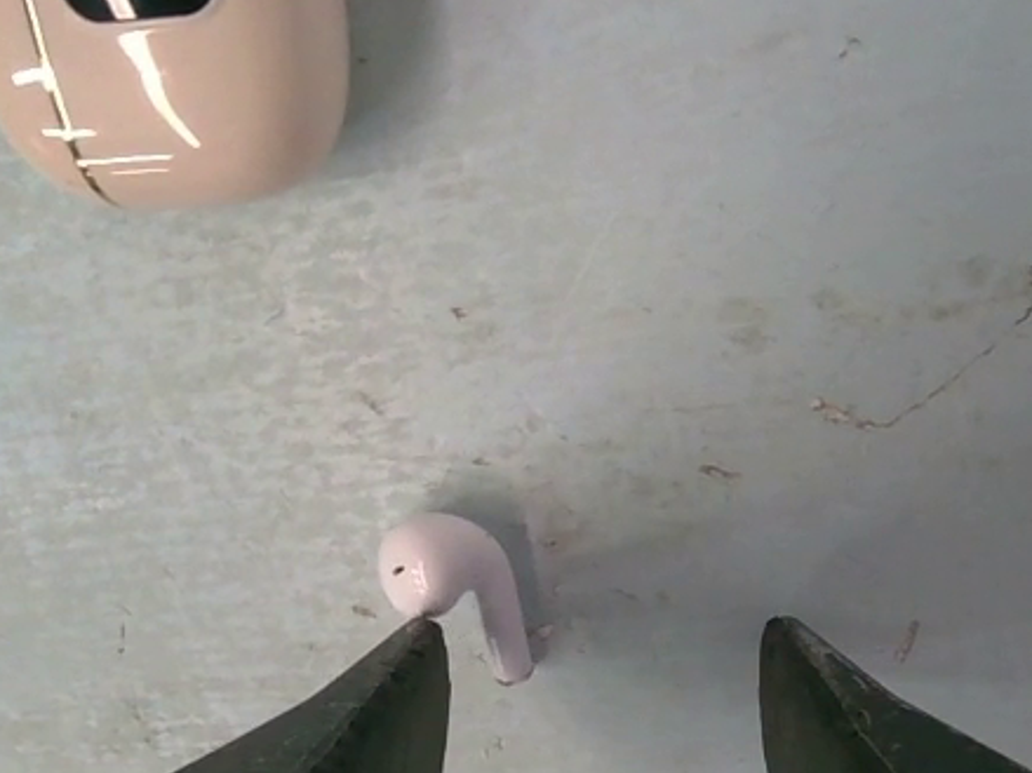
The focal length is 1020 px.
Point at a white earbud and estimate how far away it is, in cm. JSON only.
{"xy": [445, 560], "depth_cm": 15.0}
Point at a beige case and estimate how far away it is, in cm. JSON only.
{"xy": [168, 109], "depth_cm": 11.2}
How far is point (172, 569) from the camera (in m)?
0.17
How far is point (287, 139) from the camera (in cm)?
11.6
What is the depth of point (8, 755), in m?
0.20
